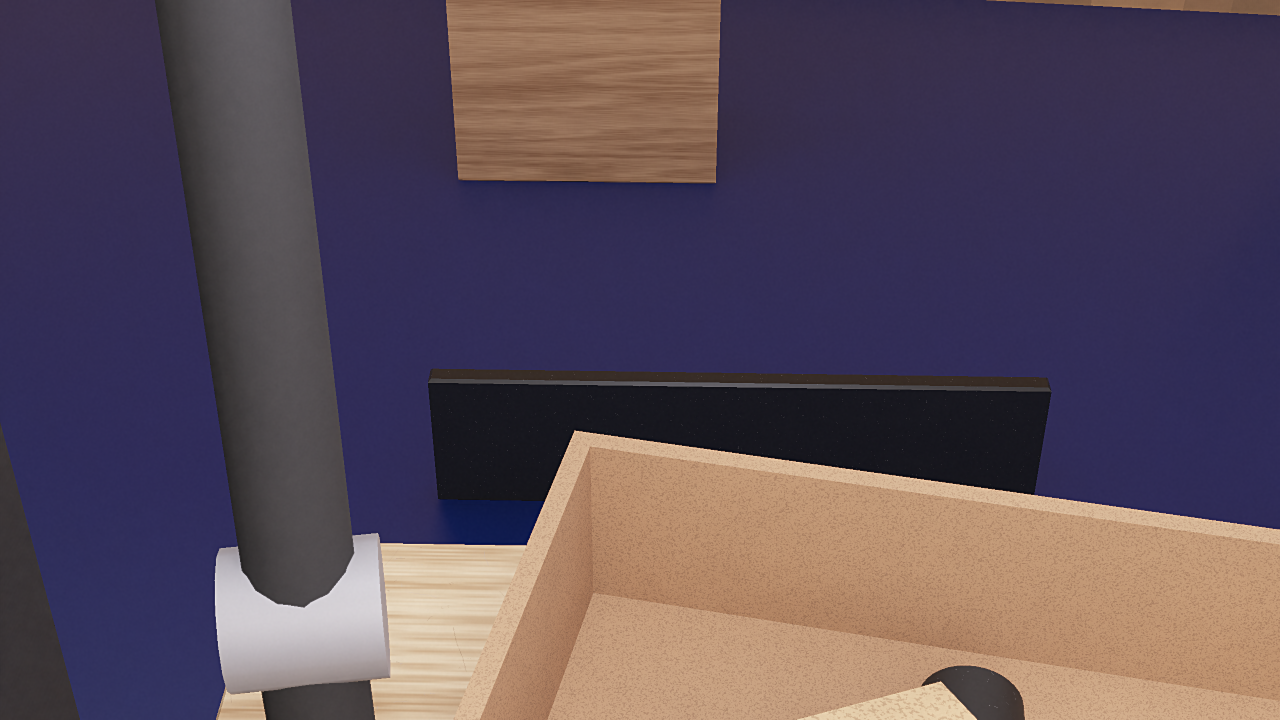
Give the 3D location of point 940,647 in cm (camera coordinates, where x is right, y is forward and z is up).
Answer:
(18.2, 106.2, -17.4)

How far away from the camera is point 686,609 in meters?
1.089

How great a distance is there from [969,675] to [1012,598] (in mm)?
96

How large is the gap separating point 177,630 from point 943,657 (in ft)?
4.659

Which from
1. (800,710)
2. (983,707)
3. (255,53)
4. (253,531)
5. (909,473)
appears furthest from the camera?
(909,473)

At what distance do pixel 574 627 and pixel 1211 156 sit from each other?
2.498 m

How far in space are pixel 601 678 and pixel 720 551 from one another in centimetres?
10.4

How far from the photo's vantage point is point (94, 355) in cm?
272.7

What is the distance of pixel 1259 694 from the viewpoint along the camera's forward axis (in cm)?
102.7

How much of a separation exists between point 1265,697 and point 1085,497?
1.443 metres

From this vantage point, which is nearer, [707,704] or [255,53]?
[255,53]

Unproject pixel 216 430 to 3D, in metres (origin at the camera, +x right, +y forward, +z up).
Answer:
(-0.620, 2.573, -0.103)

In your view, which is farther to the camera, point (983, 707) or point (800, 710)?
point (800, 710)

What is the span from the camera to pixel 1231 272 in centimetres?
291.7

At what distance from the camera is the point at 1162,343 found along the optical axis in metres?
2.751

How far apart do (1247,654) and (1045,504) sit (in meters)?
0.152

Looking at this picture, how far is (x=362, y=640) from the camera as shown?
0.785m

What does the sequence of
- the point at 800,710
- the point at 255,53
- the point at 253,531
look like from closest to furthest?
the point at 255,53, the point at 253,531, the point at 800,710

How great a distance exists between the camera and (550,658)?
1001mm

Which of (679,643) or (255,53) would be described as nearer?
(255,53)

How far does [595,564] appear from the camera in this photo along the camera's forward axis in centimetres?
108.7

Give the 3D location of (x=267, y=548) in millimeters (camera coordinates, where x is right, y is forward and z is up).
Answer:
(-162, 766, -82)

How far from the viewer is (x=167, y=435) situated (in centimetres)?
256.3
